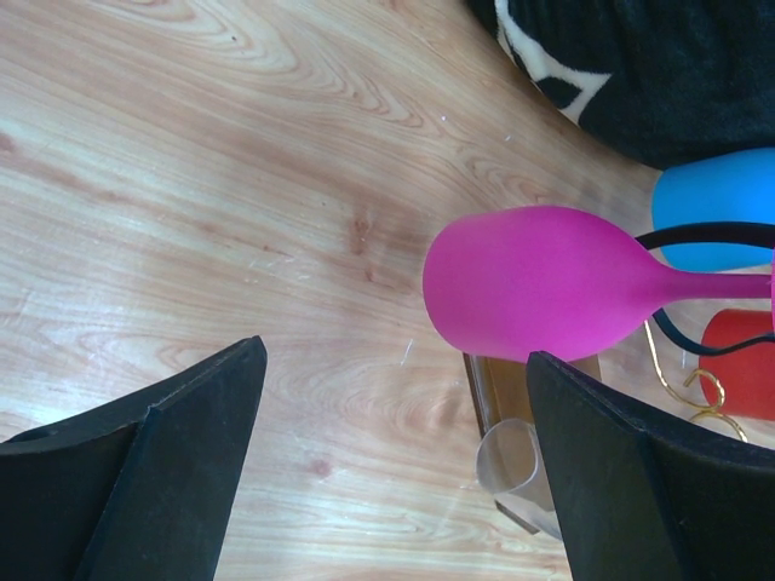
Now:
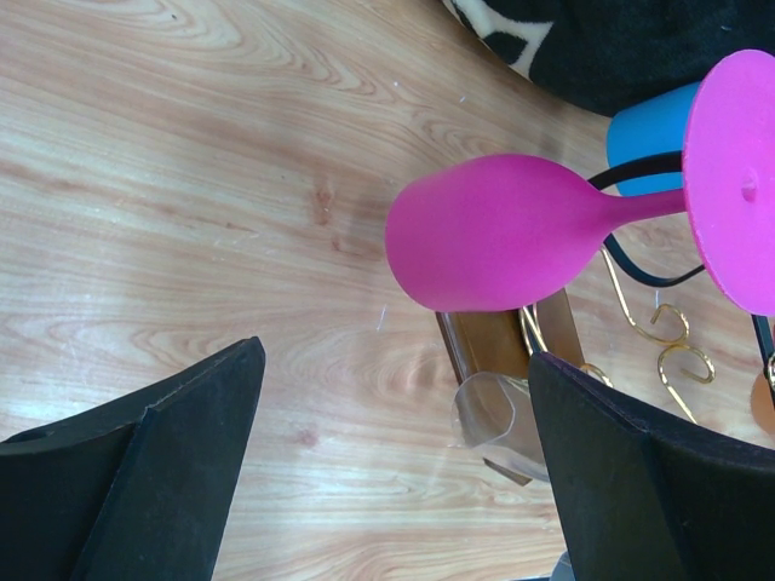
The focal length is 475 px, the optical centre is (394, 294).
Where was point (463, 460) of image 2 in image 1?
[474, 503]
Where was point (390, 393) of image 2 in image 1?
[408, 429]
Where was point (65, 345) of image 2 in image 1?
[94, 355]
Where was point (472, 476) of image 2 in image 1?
[482, 520]
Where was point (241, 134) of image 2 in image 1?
[287, 158]
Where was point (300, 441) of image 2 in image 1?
[314, 470]
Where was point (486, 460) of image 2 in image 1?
[497, 504]
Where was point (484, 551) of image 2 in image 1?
out of view
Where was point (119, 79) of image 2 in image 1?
[174, 96]
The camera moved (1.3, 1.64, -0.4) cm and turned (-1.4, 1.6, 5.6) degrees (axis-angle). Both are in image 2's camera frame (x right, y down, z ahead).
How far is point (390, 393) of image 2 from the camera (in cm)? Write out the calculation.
Match in image 1: (408, 429)
Lens distortion: small
Without the rotation = (408, 429) rotated by (1.4, -1.6, -5.6) degrees = (407, 415)
Shift in y = 415 - 393 = 22 px
Pixels from centre = 415 - 294 = 121 px
Depth = (focal length × move down - pixels from centre × move ahead) / shift = (475 × 1.64 - 121 × (-0.4)) / 22 = (779 - (-48.4)) / 22 = 827.4 / 22 = 37.6 cm
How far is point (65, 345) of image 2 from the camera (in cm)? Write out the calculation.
Match in image 1: (94, 355)
Lens distortion: small
Without the rotation = (94, 355) rotated by (1.4, -1.6, -5.6) degrees = (83, 374)
Shift in y = 374 - 345 = 29 px
Pixels from centre = 374 - 294 = 80 px
Depth = (focal length × move down - pixels from centre × move ahead) / shift = (475 × 1.64 - 80 × (-0.4)) / 29 = (779 - (-32)) / 29 = 811 / 29 = 28.0 cm
